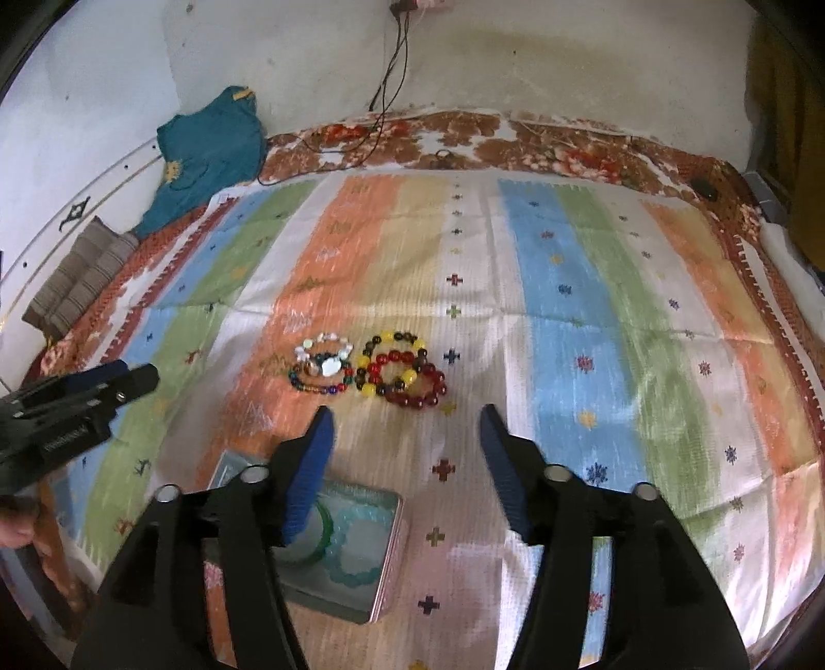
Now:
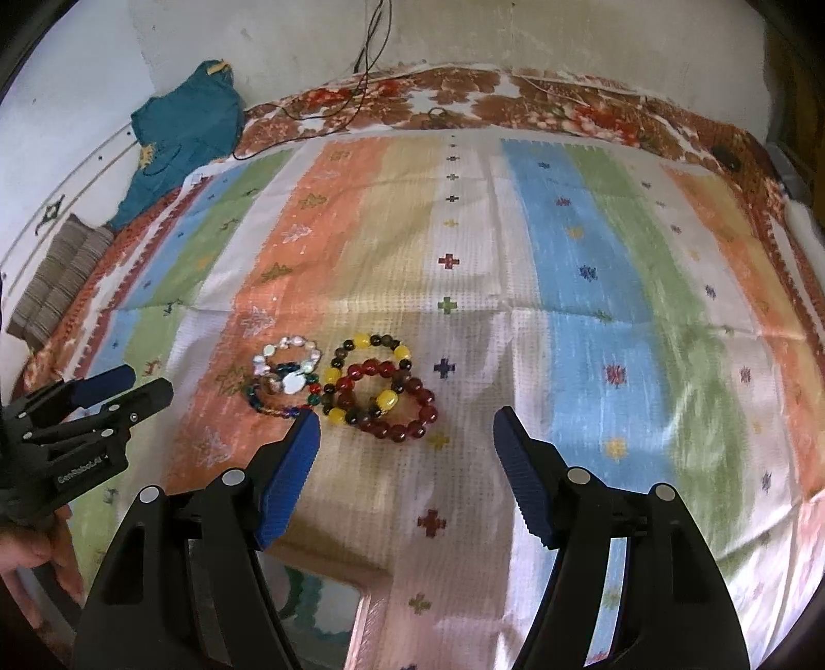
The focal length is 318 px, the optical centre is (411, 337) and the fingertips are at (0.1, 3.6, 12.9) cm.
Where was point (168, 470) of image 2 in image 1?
[211, 437]
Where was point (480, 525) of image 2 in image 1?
[483, 470]
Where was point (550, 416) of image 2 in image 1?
[533, 392]
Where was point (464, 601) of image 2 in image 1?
[472, 531]
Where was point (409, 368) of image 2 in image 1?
[425, 355]
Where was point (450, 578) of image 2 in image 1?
[459, 512]
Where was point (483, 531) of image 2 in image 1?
[485, 475]
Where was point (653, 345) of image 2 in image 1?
[617, 343]
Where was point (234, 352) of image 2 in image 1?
[275, 344]
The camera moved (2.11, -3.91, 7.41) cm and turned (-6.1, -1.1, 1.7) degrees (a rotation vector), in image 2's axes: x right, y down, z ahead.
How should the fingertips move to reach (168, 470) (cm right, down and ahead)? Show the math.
Same point in image 1: (211, 437)
Lens distortion: too large to triangulate
Depth ≈ 20.3 cm
Right of the camera ≈ -21.7 cm
Down from the camera ≈ 11.9 cm
Offset = (right, down, depth) - fingertips = (-21.7, 11.9, 20.3) - (0.1, 3.6, 12.9) = (-21.8, 8.3, 7.4) cm
Would the fingertips close on that exact spot? no
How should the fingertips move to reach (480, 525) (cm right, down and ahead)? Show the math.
Same point in image 1: (483, 470)
Lens distortion: too large to triangulate
Depth ≈ 17.1 cm
Right of the camera ≈ 4.3 cm
Down from the camera ≈ 11.9 cm
Offset = (right, down, depth) - fingertips = (4.3, 11.9, 17.1) - (0.1, 3.6, 12.9) = (4.2, 8.3, 4.2) cm
Would the fingertips close on that exact spot? no
